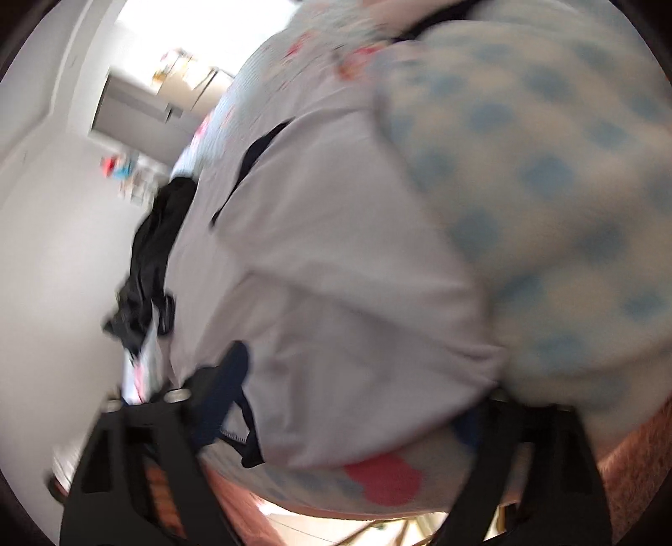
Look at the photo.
Between pixel 151,354 and pixel 315,69, the one that comes first in depth is pixel 315,69.
The z-distance from the camera to pixel 168,145 is 227.8 cm.
Pixel 239,111 has a depth from the camera of 61.3 cm.
Measured in 3D, the distance from pixel 178,153 to pixel 239,111 is 259.2 cm.
The camera depth at pixel 178,153 is 242.6 cm.
The distance between the lens and pixel 190,193 is 52.4 cm.
The depth of pixel 132,328 is 46.2 cm.
